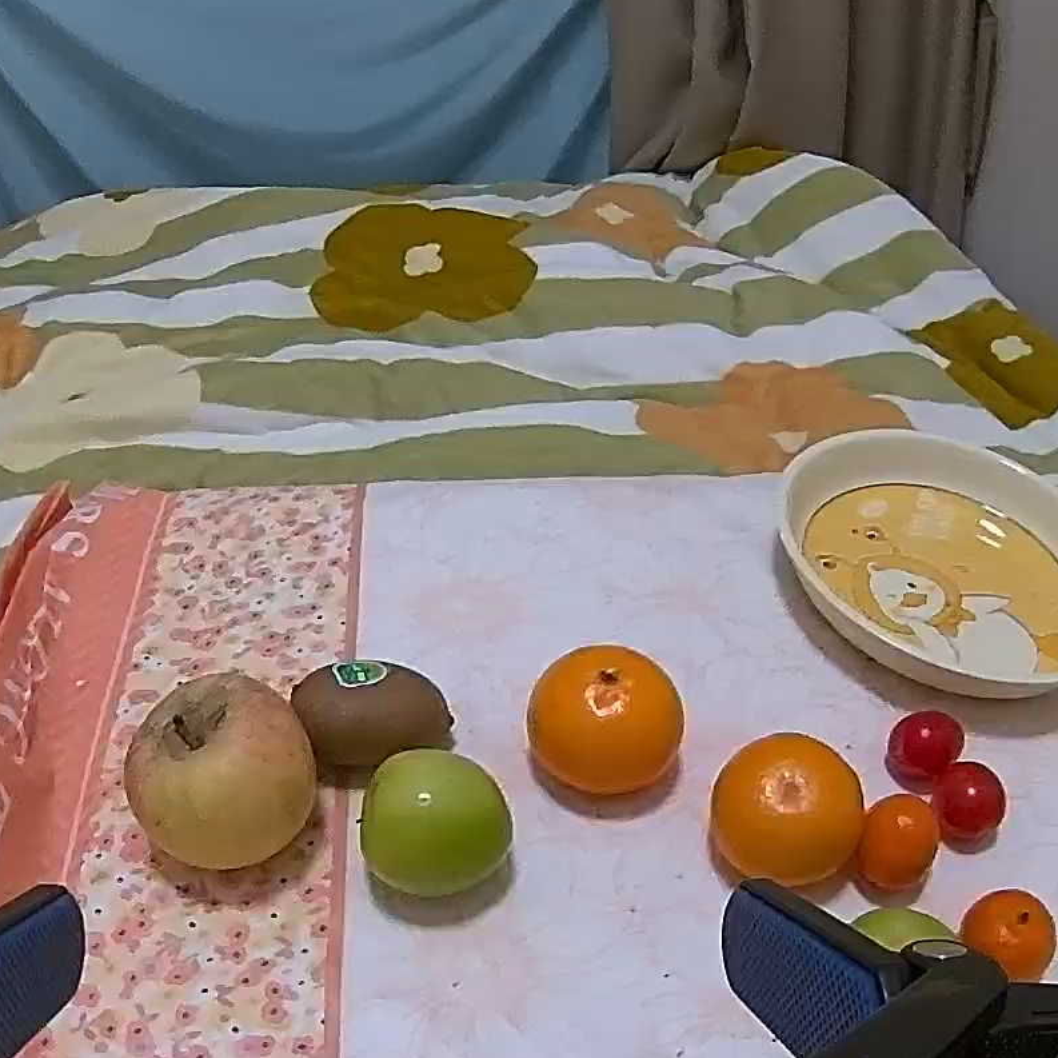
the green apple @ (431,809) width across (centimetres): 5.3
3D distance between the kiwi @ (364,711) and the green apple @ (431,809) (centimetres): 6.1
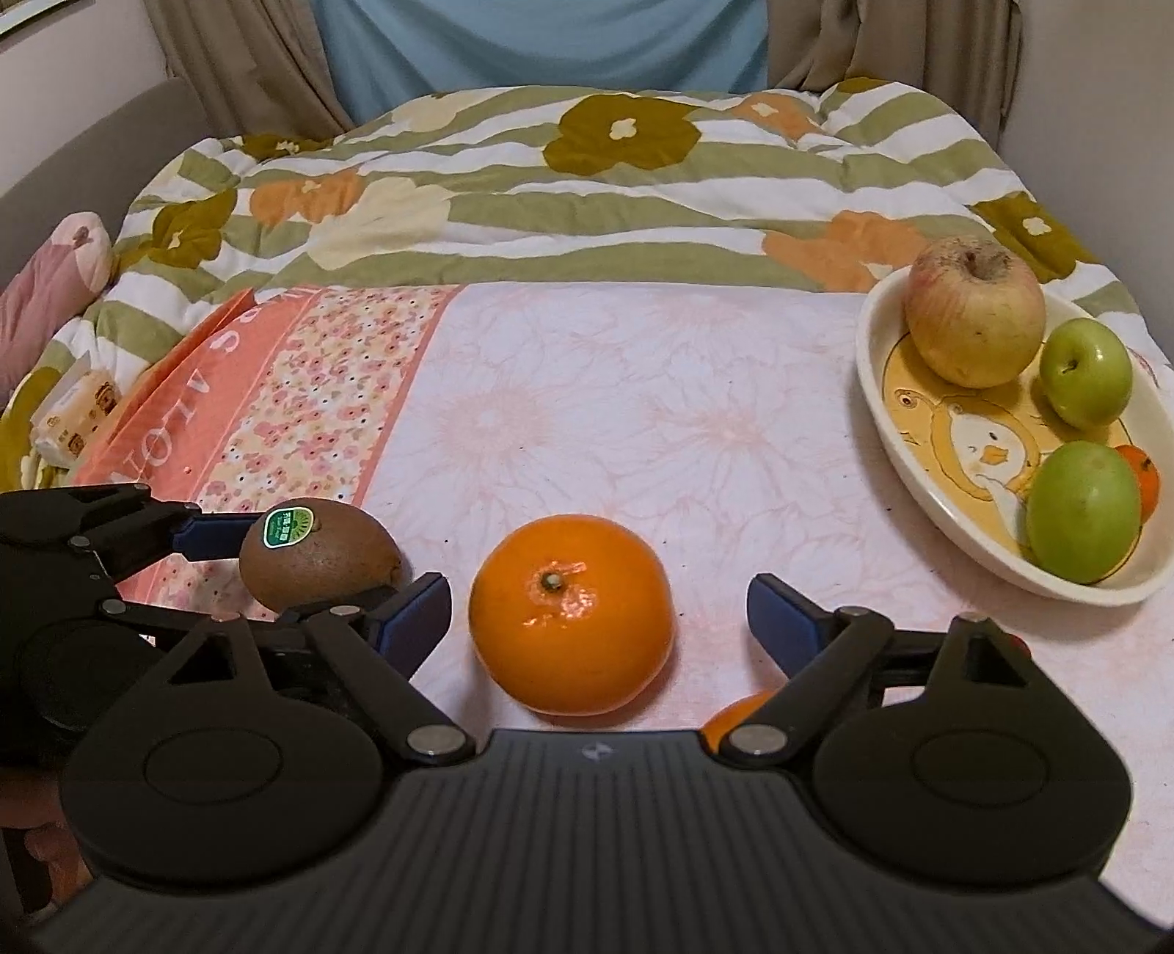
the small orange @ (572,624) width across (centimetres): 5.8
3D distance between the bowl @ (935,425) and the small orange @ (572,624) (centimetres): 18.2
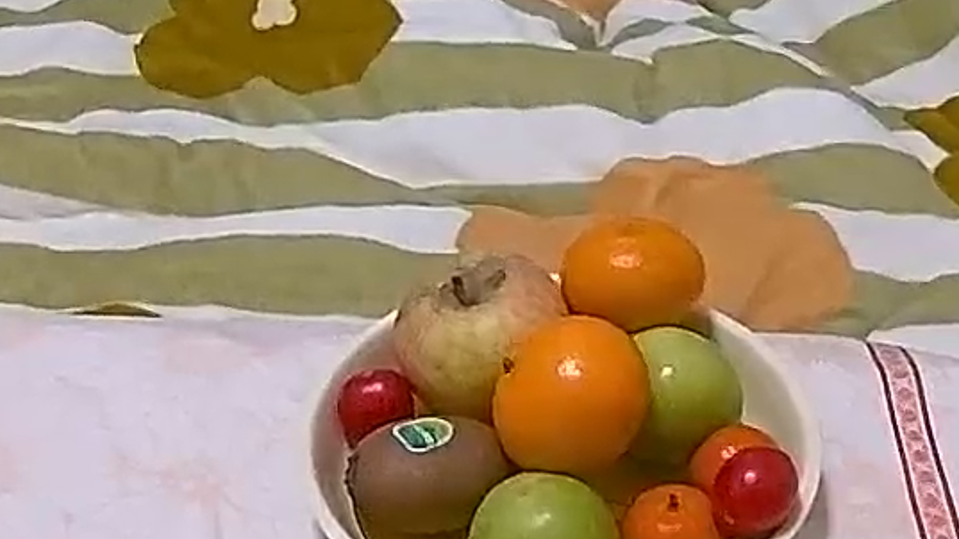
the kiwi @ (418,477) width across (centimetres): 5.7
